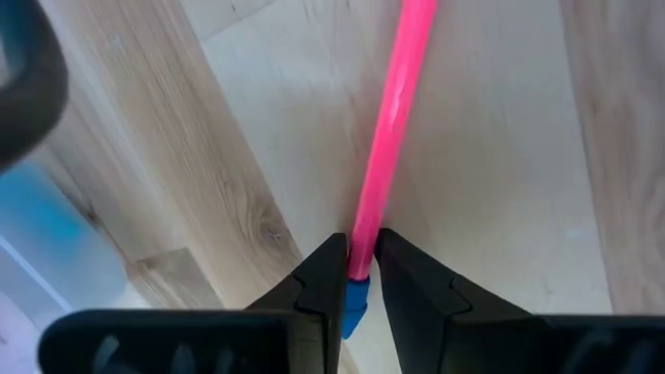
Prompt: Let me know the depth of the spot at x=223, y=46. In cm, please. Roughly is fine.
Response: 8

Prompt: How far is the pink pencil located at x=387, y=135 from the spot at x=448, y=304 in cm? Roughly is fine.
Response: 4

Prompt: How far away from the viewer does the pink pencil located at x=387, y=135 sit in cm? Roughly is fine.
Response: 8

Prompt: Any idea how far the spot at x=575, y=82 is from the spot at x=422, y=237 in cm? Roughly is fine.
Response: 5

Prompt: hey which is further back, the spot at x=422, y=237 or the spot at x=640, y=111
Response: spot at x=422, y=237

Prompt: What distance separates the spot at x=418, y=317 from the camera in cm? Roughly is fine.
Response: 7

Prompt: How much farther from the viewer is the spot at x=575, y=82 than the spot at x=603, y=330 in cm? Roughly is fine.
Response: 3

